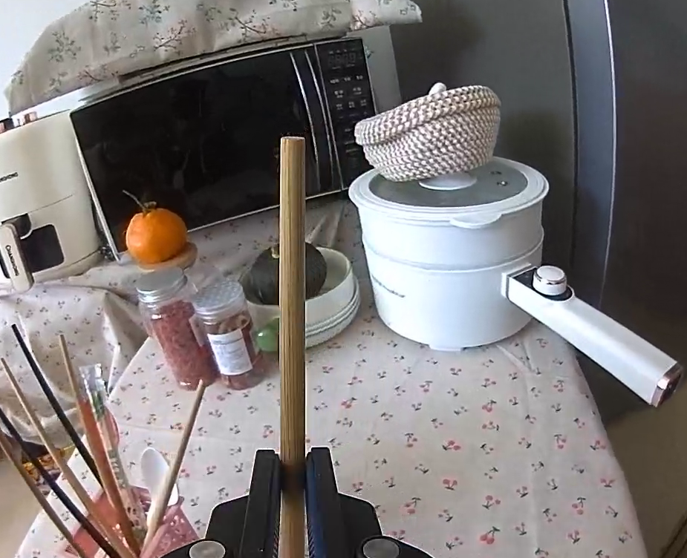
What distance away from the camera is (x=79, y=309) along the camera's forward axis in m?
0.655

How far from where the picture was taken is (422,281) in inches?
19.01

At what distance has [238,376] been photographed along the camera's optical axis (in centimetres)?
51.0

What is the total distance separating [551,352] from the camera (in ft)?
1.635

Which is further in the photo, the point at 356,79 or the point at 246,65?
the point at 356,79

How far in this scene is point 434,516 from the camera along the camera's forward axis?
0.340 m

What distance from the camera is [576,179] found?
0.548 m

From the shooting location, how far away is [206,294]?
491 mm

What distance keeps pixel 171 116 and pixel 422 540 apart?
1.990 ft

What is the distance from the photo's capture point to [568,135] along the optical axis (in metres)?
0.535

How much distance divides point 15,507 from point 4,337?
16.64 inches

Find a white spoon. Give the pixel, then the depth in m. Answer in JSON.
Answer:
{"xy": [153, 470], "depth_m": 0.261}

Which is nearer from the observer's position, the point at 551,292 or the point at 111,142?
the point at 551,292

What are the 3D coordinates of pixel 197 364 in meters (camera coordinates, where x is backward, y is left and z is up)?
(-0.514, 0.172, -0.100)

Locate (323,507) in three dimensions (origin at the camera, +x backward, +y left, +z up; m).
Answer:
(-0.087, 0.004, -0.048)

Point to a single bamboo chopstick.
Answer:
(292,283)

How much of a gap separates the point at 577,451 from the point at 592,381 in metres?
0.332

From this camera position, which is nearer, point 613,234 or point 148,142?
point 613,234

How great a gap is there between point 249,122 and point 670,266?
67.3cm

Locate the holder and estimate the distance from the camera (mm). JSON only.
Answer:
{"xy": [163, 533], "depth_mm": 247}
